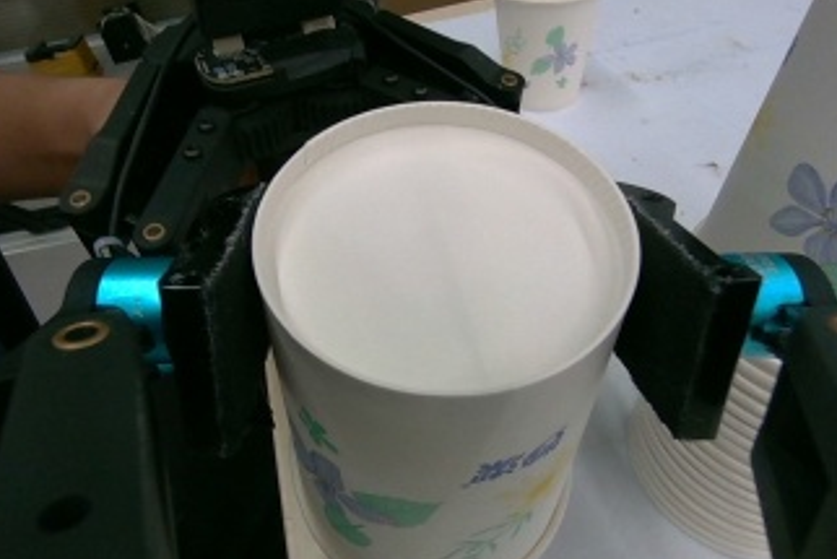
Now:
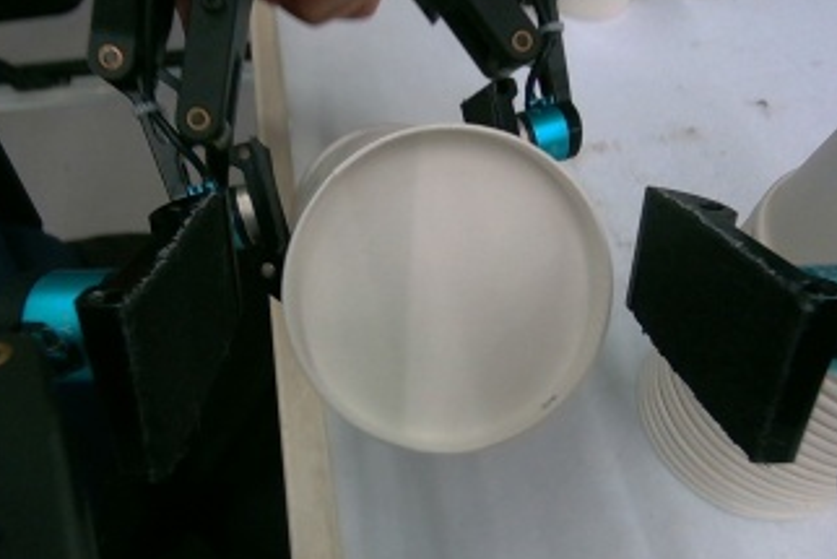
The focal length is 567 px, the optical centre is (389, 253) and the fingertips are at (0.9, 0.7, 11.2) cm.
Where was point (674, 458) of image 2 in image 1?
[669, 506]
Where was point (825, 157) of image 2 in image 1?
[726, 193]
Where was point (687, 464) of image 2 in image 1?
[680, 508]
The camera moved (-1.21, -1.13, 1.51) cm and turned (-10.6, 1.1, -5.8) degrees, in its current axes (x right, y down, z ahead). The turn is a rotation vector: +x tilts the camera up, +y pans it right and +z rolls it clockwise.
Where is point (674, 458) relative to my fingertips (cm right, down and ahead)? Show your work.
Match in image 1: (669, 506)
Lens distortion: small
With the camera's turn undone = (669, 506) rotated by (10.6, -1.1, 5.8) degrees = (618, 411)
Shift in x = 618 - 674 = -56 px
Pixels from centre = 618 - 389 = 229 px
Depth = (focal length * move right - pixels from centre * move ahead) / shift = (567 * (-1.21) - 229 * 1.51) / (-56) = (-686.07 - 345.79) / (-56) = -1031.86 / (-56) = 18.4 cm
Right of the camera = (x - centre x) * depth / focal length = (674 - 389) * 18.4 / 567 = 9.2 cm
Down from the camera = (y - centre y) * depth / focal length = (458 - 253) * 18.4 / 567 = 6.7 cm
Offset = (right, down, depth) - fingertips = (9.2, 6.7, 18.4) - (0.9, 0.7, 11.2) = (8.3, 6.0, 7.2) cm
If I closed now, would that point be between the fingertips? no
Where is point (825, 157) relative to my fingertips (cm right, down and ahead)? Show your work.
Match in image 1: (726, 193)
Lens distortion: small
With the camera's turn undone = (726, 193) rotated by (10.6, -1.1, 5.8) degrees = (732, 120)
Shift in x = 732 - 825 = -93 px
Pixels from centre = 732 - 389 = 343 px
Depth = (focal length * move right - pixels from centre * move ahead) / shift = (567 * (-1.21) - 343 * 1.51) / (-93) = (-686.07 - 517.93) / (-93) = -1204 / (-93) = 12.9 cm
Right of the camera = (x - centre x) * depth / focal length = (825 - 389) * 12.9 / 567 = 9.9 cm
Down from the camera = (y - centre y) * depth / focal length = (157 - 253) * 12.9 / 567 = -2.2 cm
Offset = (right, down, depth) - fingertips = (9.9, -2.2, 12.9) - (0.9, 0.7, 11.2) = (9.0, -2.9, 1.7) cm
If I closed now, would that point be between the fingertips? no
